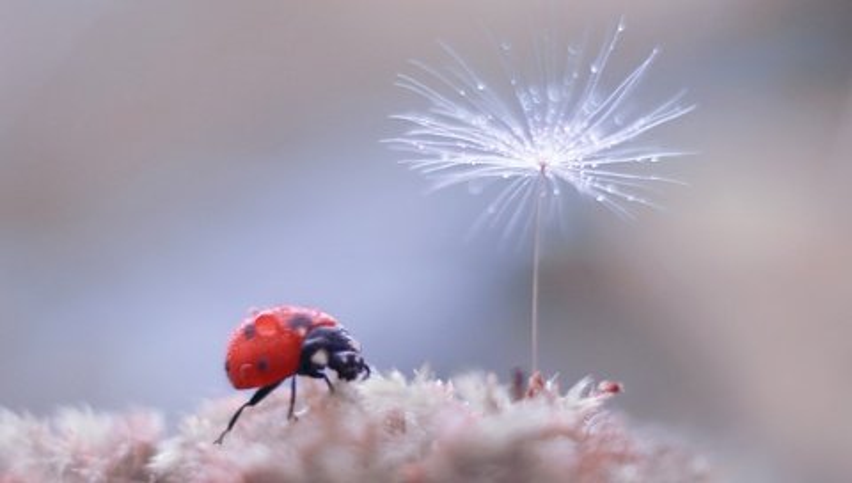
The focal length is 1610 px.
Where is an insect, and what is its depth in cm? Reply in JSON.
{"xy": [288, 354], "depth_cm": 7.1}
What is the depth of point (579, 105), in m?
0.082
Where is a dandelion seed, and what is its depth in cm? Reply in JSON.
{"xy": [535, 135], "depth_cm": 8.0}
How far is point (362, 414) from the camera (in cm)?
6.5
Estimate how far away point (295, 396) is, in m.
0.069
